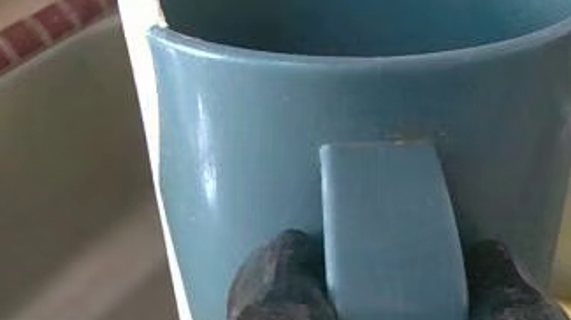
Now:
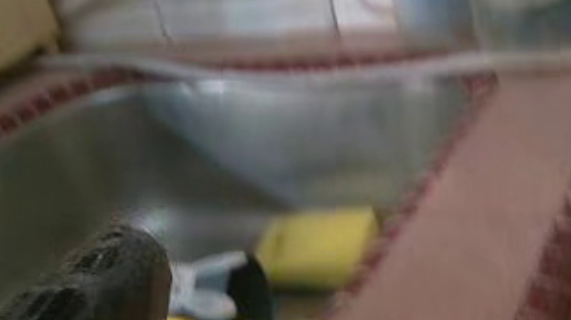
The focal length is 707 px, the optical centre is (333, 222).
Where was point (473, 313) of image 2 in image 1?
out of view
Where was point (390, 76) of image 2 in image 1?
out of view
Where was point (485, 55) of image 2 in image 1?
out of view
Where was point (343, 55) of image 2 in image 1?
out of view
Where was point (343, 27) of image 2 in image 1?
out of view
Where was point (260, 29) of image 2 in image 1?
out of view
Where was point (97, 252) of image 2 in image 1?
on the gripper
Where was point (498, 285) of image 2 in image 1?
out of view
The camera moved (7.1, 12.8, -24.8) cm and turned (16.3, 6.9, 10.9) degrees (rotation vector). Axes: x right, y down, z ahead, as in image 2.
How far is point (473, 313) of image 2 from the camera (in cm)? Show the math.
In image 1: out of view, so can't triangulate
Estimated depth ≈ 25.3 cm
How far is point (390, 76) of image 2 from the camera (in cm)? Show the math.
In image 1: out of view, so can't triangulate
Estimated depth ≈ 49.4 cm
